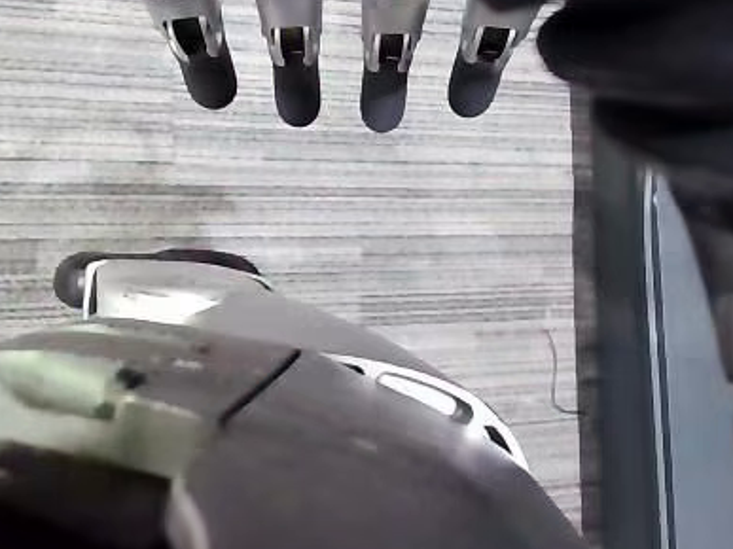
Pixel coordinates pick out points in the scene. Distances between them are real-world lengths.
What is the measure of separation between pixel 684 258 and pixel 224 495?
0.528m

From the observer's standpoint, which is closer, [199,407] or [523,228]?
[199,407]

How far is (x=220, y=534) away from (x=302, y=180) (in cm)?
50.0

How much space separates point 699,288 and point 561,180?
0.182 meters

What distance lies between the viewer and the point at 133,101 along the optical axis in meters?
0.529

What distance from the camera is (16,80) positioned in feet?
1.656

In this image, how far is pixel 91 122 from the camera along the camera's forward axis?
52.1 cm

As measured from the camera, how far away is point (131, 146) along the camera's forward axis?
0.530 meters

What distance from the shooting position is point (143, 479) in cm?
10.2

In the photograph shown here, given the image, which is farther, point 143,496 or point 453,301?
point 453,301

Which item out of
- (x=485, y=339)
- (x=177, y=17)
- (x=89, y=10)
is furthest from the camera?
(x=485, y=339)

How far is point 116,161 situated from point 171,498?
493mm

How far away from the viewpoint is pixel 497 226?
620mm

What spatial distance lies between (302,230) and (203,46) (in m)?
0.439

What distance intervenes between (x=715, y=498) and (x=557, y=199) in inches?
12.64

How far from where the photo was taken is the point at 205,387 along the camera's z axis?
12.3 centimetres

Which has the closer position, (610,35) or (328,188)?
(610,35)

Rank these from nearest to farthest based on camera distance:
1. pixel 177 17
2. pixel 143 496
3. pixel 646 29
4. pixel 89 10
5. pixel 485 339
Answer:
pixel 646 29, pixel 143 496, pixel 177 17, pixel 89 10, pixel 485 339

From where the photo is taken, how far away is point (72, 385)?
122 millimetres

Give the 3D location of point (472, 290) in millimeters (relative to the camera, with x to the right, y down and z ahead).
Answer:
(113, 17, 614)

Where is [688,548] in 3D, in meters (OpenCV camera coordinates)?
(0.291, 0.246, 0.532)

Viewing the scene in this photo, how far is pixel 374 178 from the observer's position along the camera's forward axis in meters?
0.591

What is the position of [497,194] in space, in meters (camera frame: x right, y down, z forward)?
(0.142, -0.088, 0.620)
